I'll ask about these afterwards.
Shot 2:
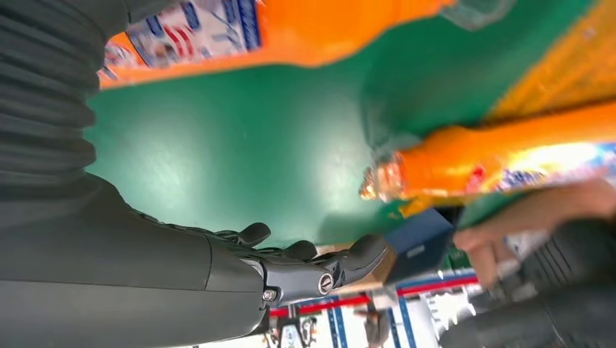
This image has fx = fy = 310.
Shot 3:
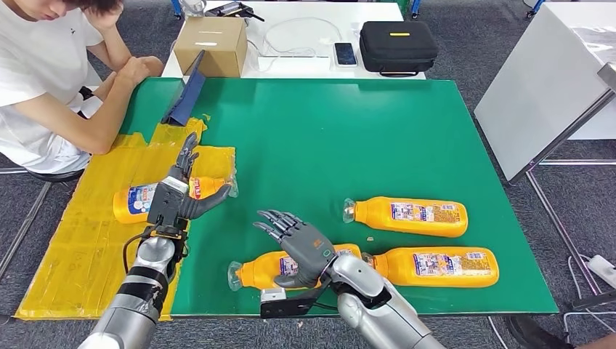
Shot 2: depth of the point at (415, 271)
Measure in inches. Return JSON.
{"result_in": 26.3}
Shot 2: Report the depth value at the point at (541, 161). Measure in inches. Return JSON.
{"result_in": 12.8}
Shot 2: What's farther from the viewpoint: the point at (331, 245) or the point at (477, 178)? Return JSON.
{"result": "point at (331, 245)"}
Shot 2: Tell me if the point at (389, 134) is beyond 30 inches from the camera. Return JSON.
{"result": false}
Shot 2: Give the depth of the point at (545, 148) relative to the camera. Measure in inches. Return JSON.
{"result_in": 12.5}
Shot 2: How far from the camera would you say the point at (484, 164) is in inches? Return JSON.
{"result_in": 12.7}
